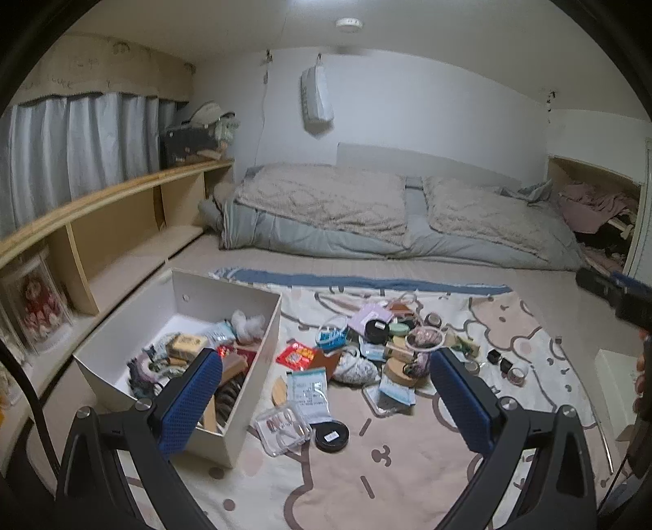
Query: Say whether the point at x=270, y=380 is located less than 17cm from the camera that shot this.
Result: No
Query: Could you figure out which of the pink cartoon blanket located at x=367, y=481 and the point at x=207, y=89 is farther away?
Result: The point at x=207, y=89
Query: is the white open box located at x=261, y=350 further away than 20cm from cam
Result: Yes
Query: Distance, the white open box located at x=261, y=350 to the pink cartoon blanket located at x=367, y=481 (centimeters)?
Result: About 22.9cm
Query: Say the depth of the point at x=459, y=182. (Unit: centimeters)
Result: About 108.3cm
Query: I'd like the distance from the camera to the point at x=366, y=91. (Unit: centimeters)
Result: About 100.8cm
